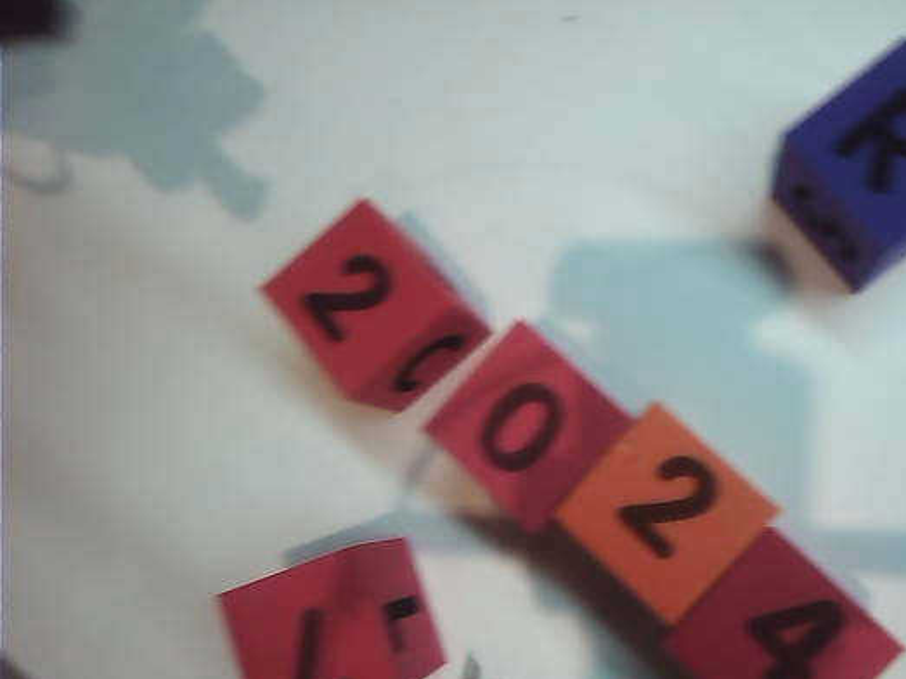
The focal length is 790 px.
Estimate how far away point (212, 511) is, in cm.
32.2
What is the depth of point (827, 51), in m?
0.300
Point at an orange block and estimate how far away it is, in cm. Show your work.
Location: (664, 511)
Endpoints: (605, 455), (725, 568)
Size in pixels = sqrt((725 - 605)^2 + (568 - 455)^2) = 165 px
Real size ≈ 5.0 cm
Depth = focal length * real size / size in pixels = 790 * 5.0 / 165 = 23.9 cm
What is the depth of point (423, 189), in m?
0.320
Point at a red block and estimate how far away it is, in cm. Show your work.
Location: (383, 321)
Endpoints: (313, 242), (434, 380)
Size in pixels = sqrt((434 - 313)^2 + (380 - 242)^2) = 184 px
Real size ≈ 6.5 cm
Depth = focal length * real size / size in pixels = 790 * 6.5 / 184 = 27.9 cm
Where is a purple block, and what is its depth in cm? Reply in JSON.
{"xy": [898, 148], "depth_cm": 24.2}
